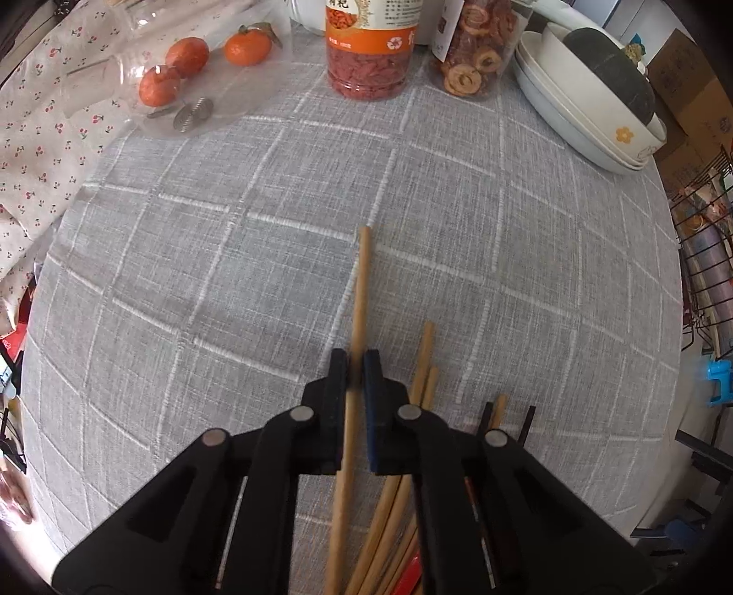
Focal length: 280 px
Would point x=179, y=355 be more than 8.2cm from the camera in this shot? Yes or no?
yes
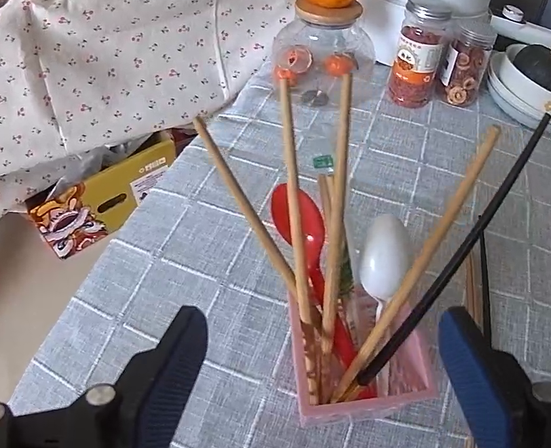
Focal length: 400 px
Would point x=152, y=92 be more than 80cm from the camera in this shot? Yes or no?
no
